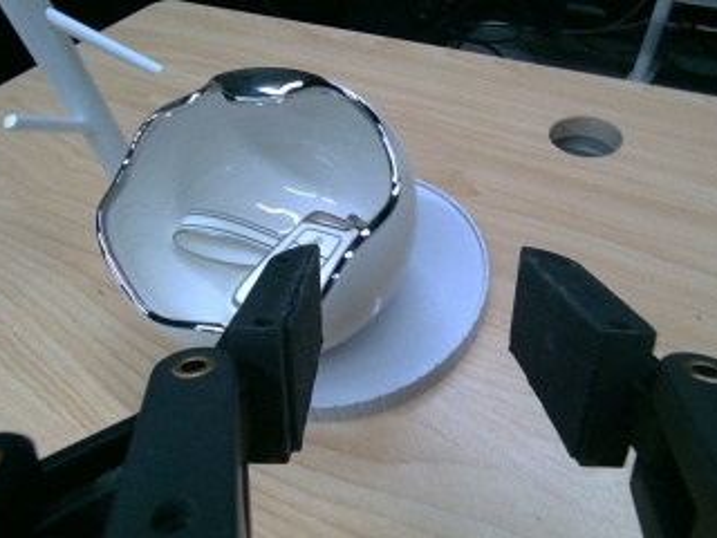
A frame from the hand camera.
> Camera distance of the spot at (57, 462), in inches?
That's 2.5 in.
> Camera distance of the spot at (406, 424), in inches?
That's 8.8 in.
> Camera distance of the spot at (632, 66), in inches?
That's 62.2 in.
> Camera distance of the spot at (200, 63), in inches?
That's 19.2 in.
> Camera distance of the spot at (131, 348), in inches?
That's 10.7 in.
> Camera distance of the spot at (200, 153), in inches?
That's 9.7 in.
